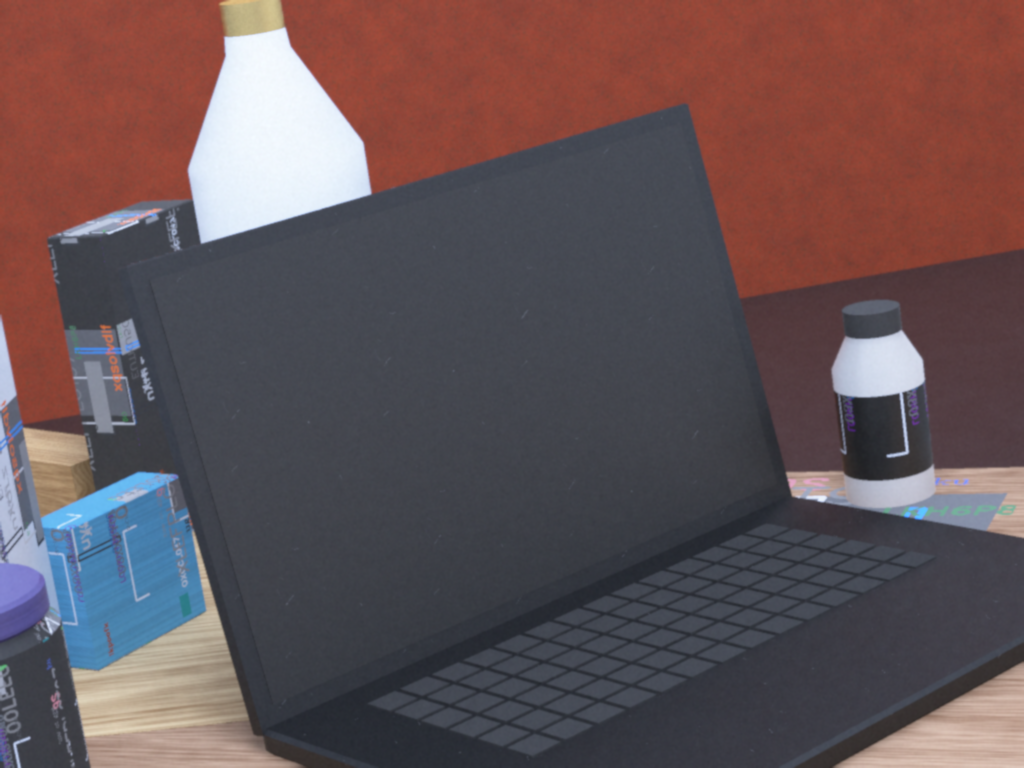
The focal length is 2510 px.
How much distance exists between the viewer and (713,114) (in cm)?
485.8

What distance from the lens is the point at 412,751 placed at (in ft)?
3.49

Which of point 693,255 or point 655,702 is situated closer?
point 655,702

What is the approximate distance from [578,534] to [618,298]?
0.401 ft

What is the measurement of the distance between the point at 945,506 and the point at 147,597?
0.41m

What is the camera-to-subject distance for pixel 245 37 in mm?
1223

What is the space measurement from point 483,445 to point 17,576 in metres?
0.24

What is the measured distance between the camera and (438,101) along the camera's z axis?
4.77 meters

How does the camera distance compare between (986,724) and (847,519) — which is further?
(847,519)

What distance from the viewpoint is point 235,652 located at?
111.0 centimetres

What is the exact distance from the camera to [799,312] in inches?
187.89

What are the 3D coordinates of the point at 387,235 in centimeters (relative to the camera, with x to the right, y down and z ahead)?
(-5.8, -7.0, 117.8)

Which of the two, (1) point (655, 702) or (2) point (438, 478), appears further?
(2) point (438, 478)

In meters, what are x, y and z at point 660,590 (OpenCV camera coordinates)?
(0.072, 0.099, 1.210)

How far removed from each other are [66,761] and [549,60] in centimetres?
381.3

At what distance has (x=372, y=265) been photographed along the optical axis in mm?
1171

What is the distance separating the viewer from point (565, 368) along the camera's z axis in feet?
4.06
